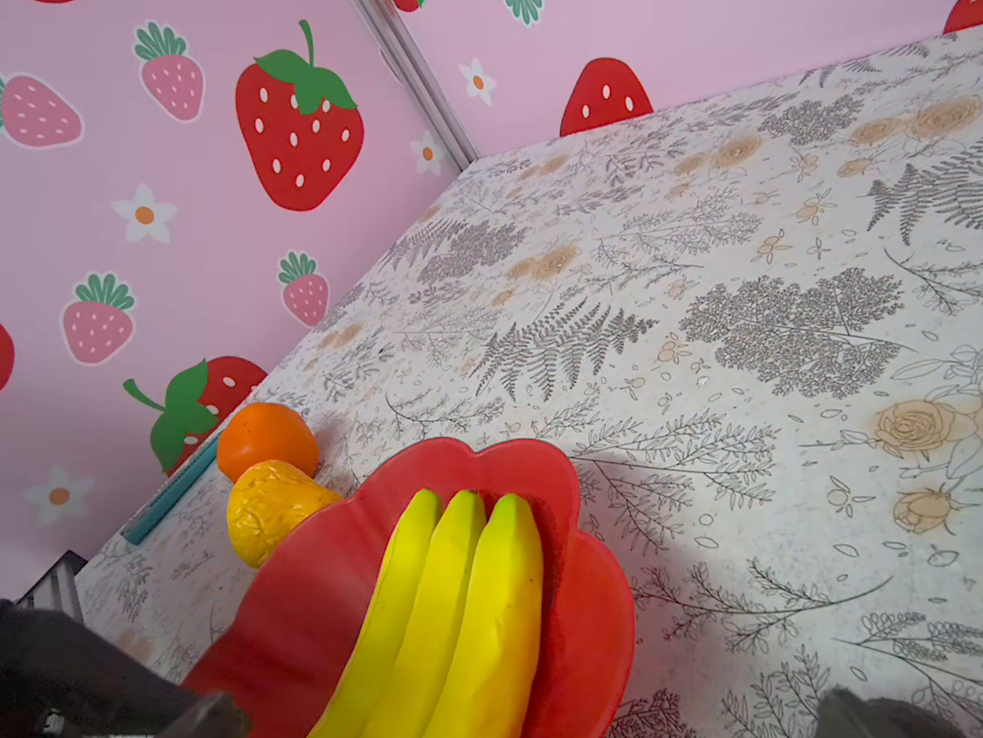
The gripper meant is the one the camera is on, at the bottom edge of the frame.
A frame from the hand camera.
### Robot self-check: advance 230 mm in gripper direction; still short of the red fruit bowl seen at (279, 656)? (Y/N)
N

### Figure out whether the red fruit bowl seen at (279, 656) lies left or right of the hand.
left

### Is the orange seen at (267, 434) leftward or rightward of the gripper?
left

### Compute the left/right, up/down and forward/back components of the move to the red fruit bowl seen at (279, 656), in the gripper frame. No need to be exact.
left: 137 mm, down: 171 mm, forward: 162 mm

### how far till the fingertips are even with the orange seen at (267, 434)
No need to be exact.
340 mm

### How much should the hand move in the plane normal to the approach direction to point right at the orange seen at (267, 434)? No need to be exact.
left: 210 mm, down: 145 mm

